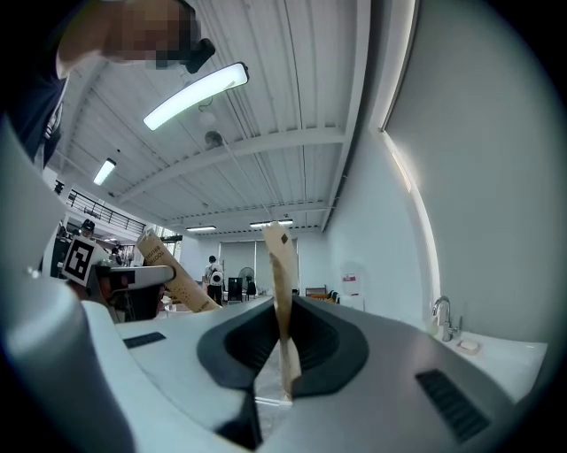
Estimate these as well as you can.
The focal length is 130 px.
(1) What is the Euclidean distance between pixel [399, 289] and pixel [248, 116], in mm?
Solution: Approx. 2434mm.
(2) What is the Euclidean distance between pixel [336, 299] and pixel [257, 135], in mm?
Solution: Approx. 3766mm.
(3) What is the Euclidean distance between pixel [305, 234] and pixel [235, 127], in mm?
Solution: Approx. 4242mm.
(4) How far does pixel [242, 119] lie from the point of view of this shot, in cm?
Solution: Approx. 136.8cm.
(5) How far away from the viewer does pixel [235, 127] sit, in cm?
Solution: Approx. 147.7cm.
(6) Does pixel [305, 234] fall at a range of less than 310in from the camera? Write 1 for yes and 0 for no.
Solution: 1
